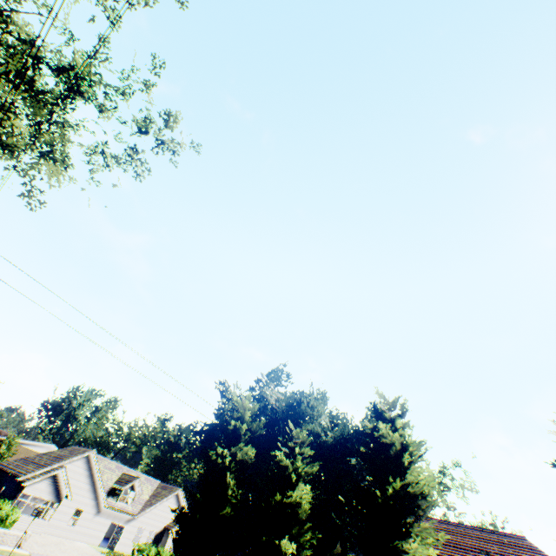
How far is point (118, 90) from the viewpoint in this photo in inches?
466

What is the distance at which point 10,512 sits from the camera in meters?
21.4

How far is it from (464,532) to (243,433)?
11.6 metres

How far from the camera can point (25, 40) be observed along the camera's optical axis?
427 inches

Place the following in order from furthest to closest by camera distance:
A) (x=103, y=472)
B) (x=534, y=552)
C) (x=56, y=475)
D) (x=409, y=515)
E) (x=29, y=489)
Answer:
(x=103, y=472) > (x=56, y=475) > (x=29, y=489) > (x=534, y=552) > (x=409, y=515)

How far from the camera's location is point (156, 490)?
41469 millimetres

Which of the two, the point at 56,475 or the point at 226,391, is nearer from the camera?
the point at 226,391

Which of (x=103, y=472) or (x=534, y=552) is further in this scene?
(x=103, y=472)

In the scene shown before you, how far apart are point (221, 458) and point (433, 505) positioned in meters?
9.70

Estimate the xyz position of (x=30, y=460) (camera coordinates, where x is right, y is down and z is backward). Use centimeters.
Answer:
(-2959, 2179, -3328)

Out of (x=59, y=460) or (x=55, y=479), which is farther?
(x=59, y=460)

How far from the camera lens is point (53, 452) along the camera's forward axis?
35.1 m

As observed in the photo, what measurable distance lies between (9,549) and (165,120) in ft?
101

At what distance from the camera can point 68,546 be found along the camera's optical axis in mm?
27031

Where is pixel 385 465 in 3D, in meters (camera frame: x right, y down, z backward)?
(4.02, 7.01, -10.41)

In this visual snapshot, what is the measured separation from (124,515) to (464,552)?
39789 mm

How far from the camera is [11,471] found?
3023cm

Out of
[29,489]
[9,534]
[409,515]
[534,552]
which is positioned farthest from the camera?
[29,489]

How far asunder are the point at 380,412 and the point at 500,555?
26.1 ft

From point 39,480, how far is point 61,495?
297cm

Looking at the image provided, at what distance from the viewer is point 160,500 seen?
38.3m

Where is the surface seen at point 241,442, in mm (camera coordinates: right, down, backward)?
(-1856, 8476, -14312)

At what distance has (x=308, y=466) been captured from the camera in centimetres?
1341
